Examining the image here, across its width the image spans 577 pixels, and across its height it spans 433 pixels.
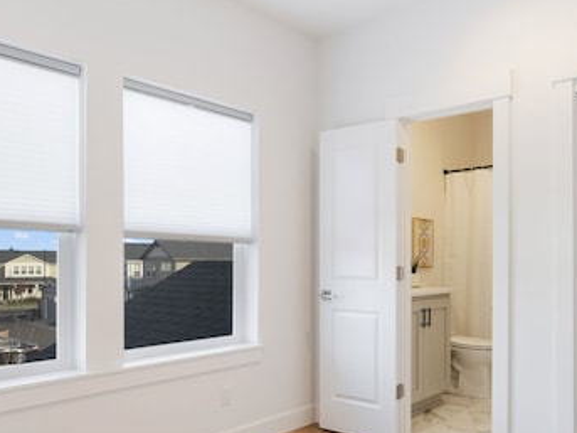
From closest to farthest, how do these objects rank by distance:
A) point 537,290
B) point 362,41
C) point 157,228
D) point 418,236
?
point 537,290 → point 157,228 → point 362,41 → point 418,236

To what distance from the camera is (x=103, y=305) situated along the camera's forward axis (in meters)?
2.83

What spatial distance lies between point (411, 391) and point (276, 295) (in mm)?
1226

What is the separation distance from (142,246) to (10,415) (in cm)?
107

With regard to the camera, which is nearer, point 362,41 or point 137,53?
point 137,53

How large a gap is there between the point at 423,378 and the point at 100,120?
9.61ft

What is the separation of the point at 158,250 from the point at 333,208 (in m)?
1.23

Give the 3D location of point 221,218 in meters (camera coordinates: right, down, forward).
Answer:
(-0.42, 0.02, 3.48)

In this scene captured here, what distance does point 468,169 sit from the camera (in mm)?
5039

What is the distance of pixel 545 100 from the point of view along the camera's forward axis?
9.03 ft

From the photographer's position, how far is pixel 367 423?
339 cm

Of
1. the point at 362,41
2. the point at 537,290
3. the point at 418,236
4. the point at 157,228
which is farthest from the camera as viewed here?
the point at 418,236

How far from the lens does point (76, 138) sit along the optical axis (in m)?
2.89

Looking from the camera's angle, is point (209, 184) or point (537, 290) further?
point (209, 184)

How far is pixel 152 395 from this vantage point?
2.96 metres

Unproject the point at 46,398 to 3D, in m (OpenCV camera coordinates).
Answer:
(-1.13, 0.87, 2.55)

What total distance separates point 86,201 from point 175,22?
121 centimetres

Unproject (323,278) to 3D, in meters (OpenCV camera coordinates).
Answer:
(0.27, 0.46, 3.76)

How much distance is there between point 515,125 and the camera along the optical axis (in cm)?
286

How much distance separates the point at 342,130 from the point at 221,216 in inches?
40.9

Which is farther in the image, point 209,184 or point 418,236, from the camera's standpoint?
point 418,236

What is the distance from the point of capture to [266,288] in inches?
143

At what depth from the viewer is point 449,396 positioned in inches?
171
